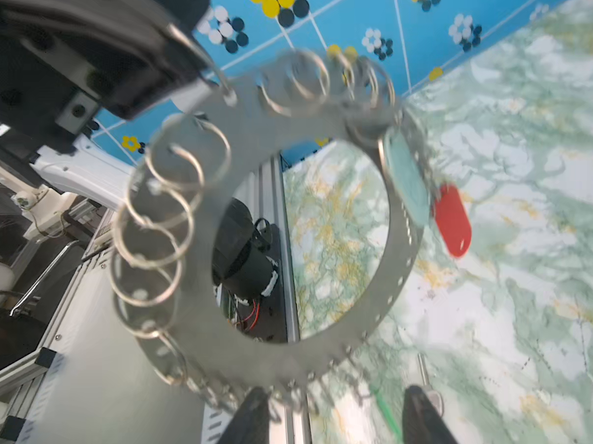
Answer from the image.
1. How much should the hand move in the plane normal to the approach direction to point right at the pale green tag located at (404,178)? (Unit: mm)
right: 29; up: 41
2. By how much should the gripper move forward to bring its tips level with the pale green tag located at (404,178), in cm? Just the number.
6.0
